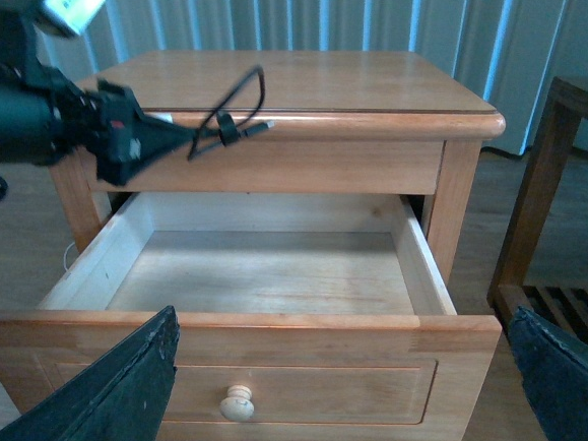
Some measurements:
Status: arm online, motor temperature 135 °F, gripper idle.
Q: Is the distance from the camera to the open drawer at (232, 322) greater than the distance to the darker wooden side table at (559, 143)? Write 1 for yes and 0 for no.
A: 0
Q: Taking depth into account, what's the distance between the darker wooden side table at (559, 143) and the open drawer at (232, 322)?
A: Approx. 63.2cm
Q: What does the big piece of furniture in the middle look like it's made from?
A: It seems to be made of wood.
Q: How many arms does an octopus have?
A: An octopus has eight arms.
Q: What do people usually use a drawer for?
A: Storing things
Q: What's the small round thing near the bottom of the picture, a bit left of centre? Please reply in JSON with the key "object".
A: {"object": "knob"}
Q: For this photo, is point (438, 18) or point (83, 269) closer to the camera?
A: Point (83, 269)
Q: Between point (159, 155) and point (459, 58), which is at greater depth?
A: Point (459, 58)
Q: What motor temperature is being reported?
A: 135 °F
